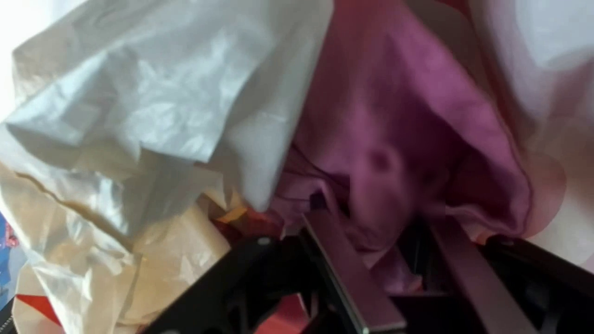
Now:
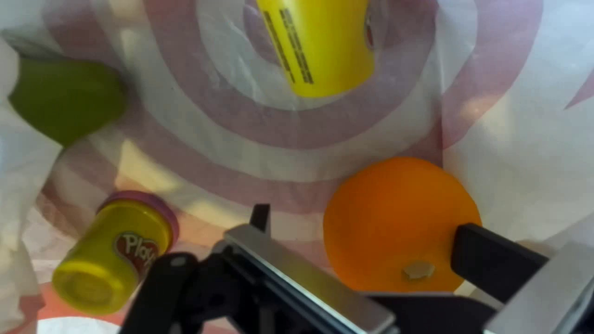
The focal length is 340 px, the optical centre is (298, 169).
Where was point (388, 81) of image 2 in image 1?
hidden
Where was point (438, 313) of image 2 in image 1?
on the gripper
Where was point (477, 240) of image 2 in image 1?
on the gripper
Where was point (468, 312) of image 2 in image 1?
on the gripper
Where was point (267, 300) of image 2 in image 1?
on the gripper
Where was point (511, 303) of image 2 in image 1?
on the gripper
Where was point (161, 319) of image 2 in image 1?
on the gripper
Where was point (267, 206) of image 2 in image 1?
on the gripper
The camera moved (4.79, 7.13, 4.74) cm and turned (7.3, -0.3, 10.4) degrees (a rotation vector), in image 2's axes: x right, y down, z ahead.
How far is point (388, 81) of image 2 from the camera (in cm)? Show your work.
Same point in image 1: hidden, so can't triangulate
Depth ~ 16.6 cm
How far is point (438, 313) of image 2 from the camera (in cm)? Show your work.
Same point in image 1: it moves with the camera, so can't triangulate
Depth ~ 8.7 cm
